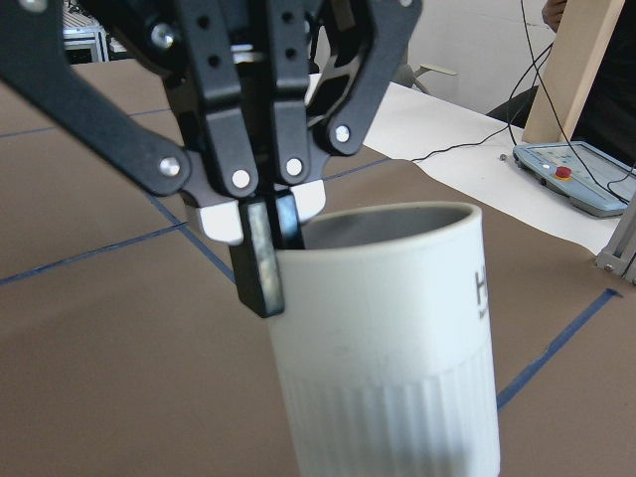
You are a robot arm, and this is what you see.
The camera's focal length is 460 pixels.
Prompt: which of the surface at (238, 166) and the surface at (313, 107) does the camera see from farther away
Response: the surface at (313, 107)

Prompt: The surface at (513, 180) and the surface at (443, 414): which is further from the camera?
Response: the surface at (513, 180)

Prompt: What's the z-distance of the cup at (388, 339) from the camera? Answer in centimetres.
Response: roughly 12.9 cm

